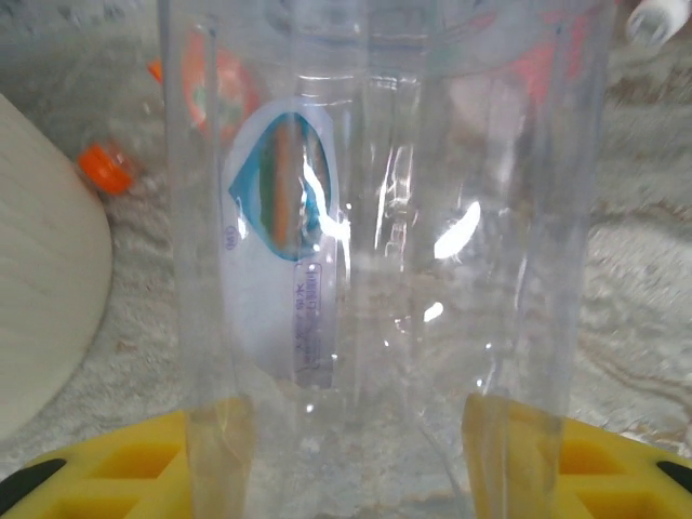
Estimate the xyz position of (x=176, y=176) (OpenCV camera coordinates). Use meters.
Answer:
(-0.117, -0.056, 0.282)

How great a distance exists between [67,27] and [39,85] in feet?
0.194

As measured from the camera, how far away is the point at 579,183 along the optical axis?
0.285 m

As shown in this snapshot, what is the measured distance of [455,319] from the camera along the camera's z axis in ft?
0.855

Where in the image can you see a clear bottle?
(378, 216)

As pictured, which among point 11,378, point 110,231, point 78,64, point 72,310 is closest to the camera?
point 11,378

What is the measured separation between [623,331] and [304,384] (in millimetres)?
194

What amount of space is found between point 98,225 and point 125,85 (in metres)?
0.119

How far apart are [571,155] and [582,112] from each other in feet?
0.116

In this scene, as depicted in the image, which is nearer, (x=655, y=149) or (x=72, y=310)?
(x=72, y=310)

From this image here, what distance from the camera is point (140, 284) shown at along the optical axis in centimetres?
26.4

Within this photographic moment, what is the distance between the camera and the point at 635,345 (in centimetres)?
25.0

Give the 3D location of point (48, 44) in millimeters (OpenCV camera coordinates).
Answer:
(-235, -167, 326)

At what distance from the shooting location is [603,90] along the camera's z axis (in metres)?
0.304

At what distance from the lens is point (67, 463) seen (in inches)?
2.45

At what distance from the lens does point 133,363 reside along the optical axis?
0.249 meters

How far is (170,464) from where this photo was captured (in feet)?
0.207

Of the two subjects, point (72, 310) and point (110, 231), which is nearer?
point (72, 310)
